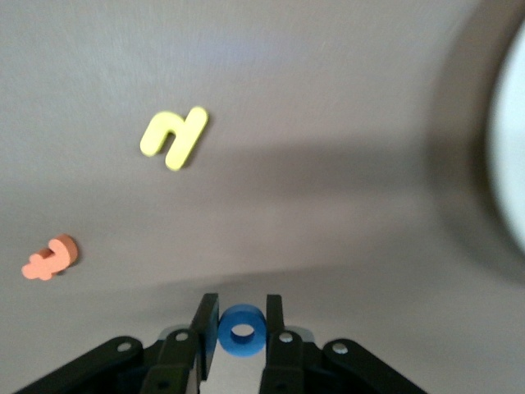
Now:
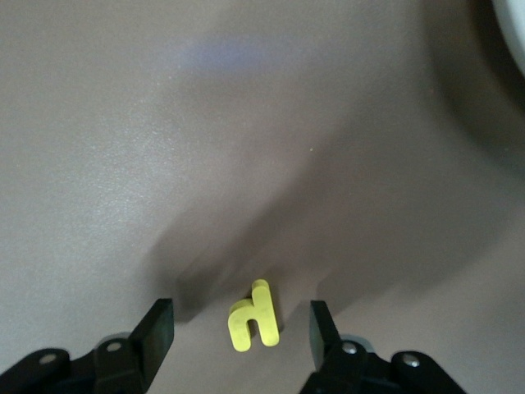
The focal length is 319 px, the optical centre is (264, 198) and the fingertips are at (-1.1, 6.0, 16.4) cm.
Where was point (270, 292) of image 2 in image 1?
[205, 122]
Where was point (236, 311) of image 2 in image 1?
[167, 113]
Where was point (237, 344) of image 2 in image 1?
[144, 144]
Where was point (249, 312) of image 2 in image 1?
[176, 125]
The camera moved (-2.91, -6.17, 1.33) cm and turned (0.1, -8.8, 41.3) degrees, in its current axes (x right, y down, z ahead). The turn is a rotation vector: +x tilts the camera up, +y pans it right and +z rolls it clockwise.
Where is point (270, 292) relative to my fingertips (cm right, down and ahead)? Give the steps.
Match in image 1: (205, 122)
Lens distortion: small
Without the rotation = (205, 122) rotated by (-0.1, 8.8, -41.3) degrees = (217, 164)
Disparity in y = 164 - 292 = -128 px
Pixels from centre = 164 - 198 = -34 px
Depth = (focal length * move down - pixels from centre * move ahead) / disparity = (319 * (-6.17) - (-34) * 1.33) / (-128) = (-1968.23 - (-45.22)) / (-128) = -1923.01 / (-128) = 15.0 cm
Right of the camera = (x - centre x) * depth / focal length = (270 - 264) * 15.0 / 319 = 0.3 cm
Down from the camera = (y - centre y) * depth / focal length = (292 - 198) * 15.0 / 319 = 4.4 cm
Offset = (right, down, depth) - fingertips = (0.3, 4.4, 15.0) - (-1.1, 6.0, 16.4) = (1.4, -1.6, -1.4) cm
Between the fingers? maybe
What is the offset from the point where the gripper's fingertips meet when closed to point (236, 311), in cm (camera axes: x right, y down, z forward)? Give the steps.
Match in image 1: (167, 113)
Lens distortion: small
Without the rotation = (167, 113) rotated by (-0.1, 8.8, -41.3) degrees = (185, 182)
Disparity in y = 182 - 311 = -129 px
Pixels from centre = 182 - 198 = -16 px
Depth = (focal length * move down - pixels from centre * move ahead) / disparity = (319 * (-6.17) - (-16) * 1.33) / (-129) = (-1968.23 - (-21.28)) / (-129) = -1946.95 / (-129) = 15.1 cm
Right of the camera = (x - centre x) * depth / focal length = (236 - 264) * 15.1 / 319 = -1.3 cm
Down from the camera = (y - centre y) * depth / focal length = (311 - 198) * 15.1 / 319 = 5.3 cm
Offset = (right, down, depth) - fingertips = (-1.3, 5.3, 15.1) - (-1.1, 6.0, 16.4) = (-0.2, -0.7, -1.3) cm
Between the fingers? yes
